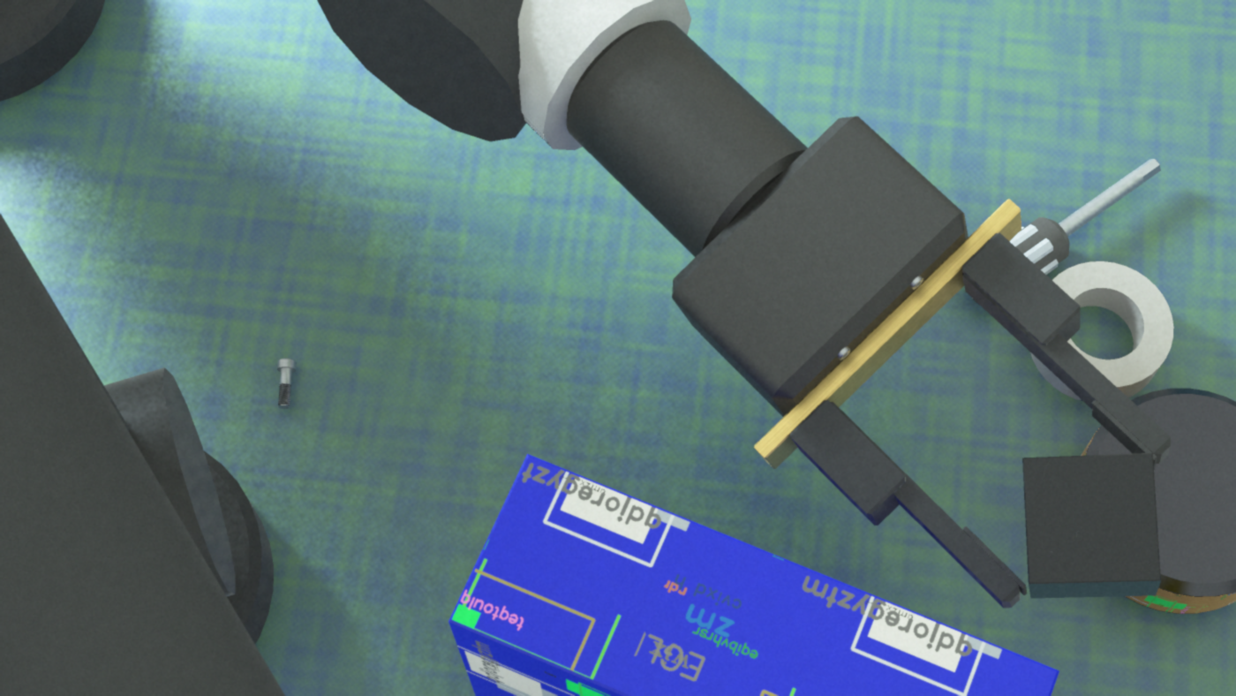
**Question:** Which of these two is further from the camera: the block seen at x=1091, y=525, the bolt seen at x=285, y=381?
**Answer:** The bolt.

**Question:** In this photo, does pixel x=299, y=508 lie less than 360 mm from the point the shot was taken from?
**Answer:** No.

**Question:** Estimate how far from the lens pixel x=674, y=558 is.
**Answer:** ~582 mm.

